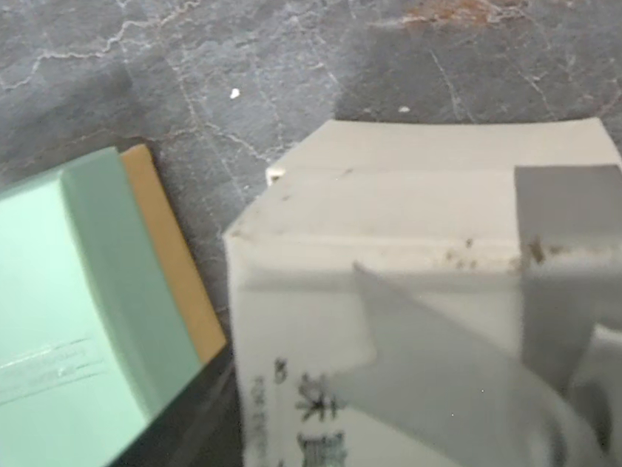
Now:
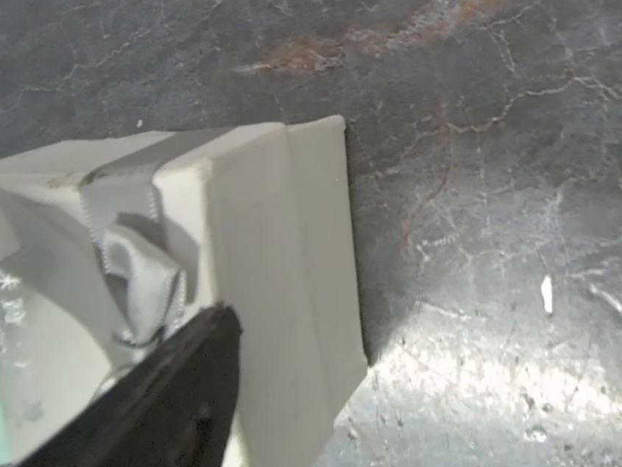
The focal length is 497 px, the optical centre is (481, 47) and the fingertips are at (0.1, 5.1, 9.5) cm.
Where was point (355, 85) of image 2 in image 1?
[540, 39]
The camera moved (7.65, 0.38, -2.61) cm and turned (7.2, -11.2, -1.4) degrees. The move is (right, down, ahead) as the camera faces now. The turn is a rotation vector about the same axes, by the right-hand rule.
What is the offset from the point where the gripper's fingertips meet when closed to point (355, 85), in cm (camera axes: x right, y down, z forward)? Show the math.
In image 1: (540, 39)
Lens distortion: small
Corrected for the turn = (540, 39) rotated by (-7.2, 11.2, 1.4) degrees = (642, 106)
Disparity in x = 642 - 355 = 287 px
Pixels from centre = 642 - 481 = 161 px
Depth = (focal length * move right - pixels from centre * move ahead) / disparity = (497 * 7.65 - 161 * (-2.61)) / 287 = (3802.05 - (-420.21)) / 287 = 4222.26 / 287 = 14.7 cm
Right of the camera = (x - centre x) * depth / focal length = (355 - 481) * 14.7 / 497 = -3.7 cm
Down from the camera = (y - centre y) * depth / focal length = (85 - 47) * 14.7 / 497 = 1.1 cm
From the fingertips = (right, down, depth) - fingertips = (-3.7, 1.1, 14.7) - (0.1, 5.1, 9.5) = (-3.8, -4.0, 5.2) cm
Between the fingers? no
